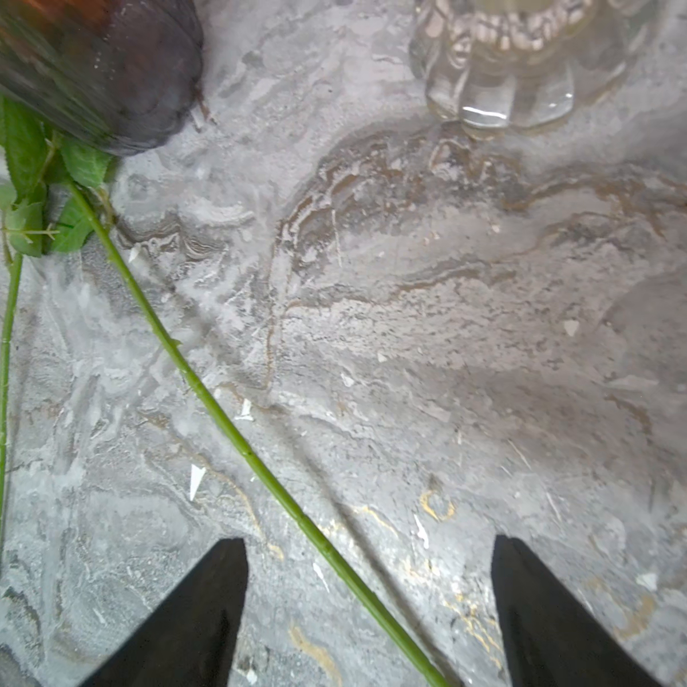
Q1. Operator check: the green stem at (18, 259) left or right of TCP?
1. left 2. right
A1. 1.

Q2. If the end effector travels 30 centimeters straight along where it's pointed, does it stop short of the green stem at (18, 259)?
1. No 2. Yes
A2. 1.

